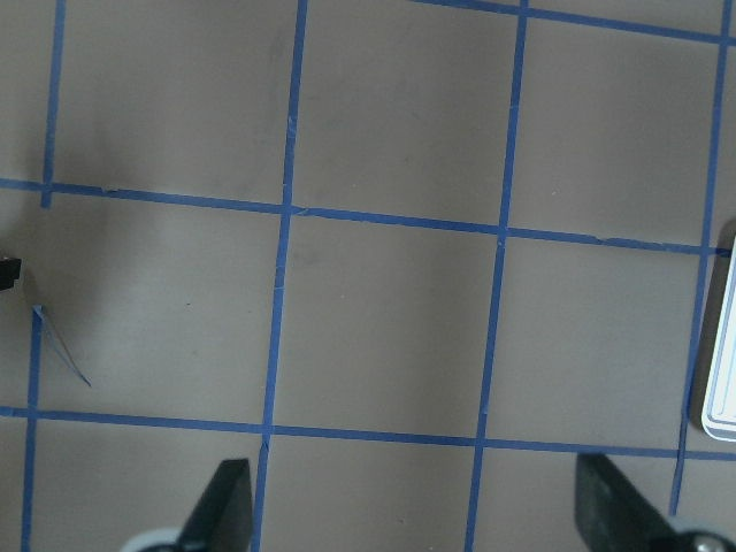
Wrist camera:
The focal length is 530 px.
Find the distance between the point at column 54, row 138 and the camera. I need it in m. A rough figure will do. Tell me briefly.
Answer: I'd say 0.55 m.
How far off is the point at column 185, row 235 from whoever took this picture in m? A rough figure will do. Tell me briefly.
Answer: Around 0.56 m.
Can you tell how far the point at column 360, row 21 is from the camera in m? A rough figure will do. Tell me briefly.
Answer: I'd say 0.57 m.
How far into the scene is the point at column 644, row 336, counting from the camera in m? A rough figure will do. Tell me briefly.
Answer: Depth: 0.62 m.
